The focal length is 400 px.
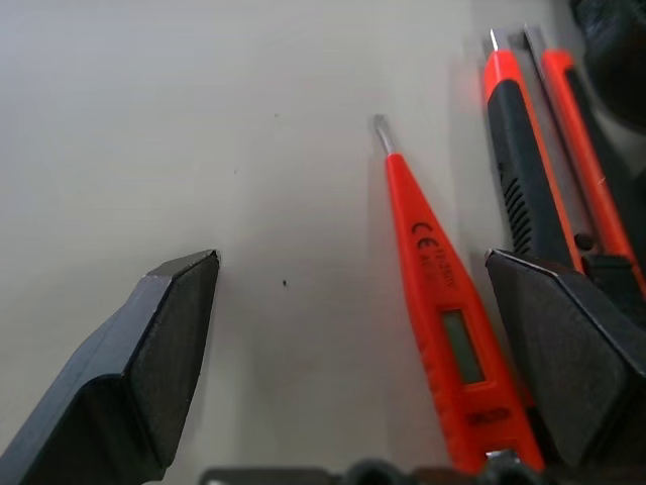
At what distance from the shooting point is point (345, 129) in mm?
123

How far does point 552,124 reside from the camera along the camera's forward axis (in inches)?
4.83

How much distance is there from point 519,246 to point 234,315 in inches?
2.99

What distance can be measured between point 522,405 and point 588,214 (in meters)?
0.057

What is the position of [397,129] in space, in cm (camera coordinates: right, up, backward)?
(2.3, 3.5, -12.4)

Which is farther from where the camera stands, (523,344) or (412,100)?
(412,100)

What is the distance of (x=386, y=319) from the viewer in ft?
0.328

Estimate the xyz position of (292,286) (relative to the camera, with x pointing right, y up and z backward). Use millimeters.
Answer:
(-8, -11, -104)

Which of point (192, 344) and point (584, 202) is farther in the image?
point (584, 202)

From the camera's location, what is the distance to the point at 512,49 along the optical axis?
5.43 inches

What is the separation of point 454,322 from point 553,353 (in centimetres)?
2.2

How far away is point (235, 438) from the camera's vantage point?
0.088 metres

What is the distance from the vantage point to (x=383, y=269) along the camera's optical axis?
106 mm

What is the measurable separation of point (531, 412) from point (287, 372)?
54 millimetres

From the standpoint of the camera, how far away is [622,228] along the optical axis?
0.101 meters

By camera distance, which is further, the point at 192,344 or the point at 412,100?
the point at 412,100

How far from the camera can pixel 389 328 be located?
0.099 meters

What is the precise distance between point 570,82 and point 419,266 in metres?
0.083

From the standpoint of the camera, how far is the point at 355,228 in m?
0.110

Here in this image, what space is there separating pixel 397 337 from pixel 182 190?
0.072m

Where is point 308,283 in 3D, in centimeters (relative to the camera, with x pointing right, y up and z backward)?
(-0.4, -1.0, -10.4)
